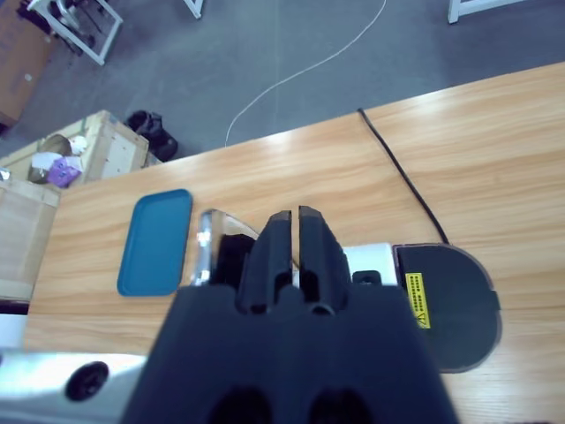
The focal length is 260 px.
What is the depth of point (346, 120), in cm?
51.2
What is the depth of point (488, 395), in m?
0.310
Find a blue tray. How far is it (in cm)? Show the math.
Location: (155, 245)
Edge pixels: (147, 295), (161, 192)
Size in the image = sqrt((161 - 147)**2 + (295 - 192)**2) = 104 px
Real size ~ 23.7 cm
Depth = focal length * real size / size in the image = 260 * 23.7 / 104 = 59.2 cm
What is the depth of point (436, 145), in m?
0.433
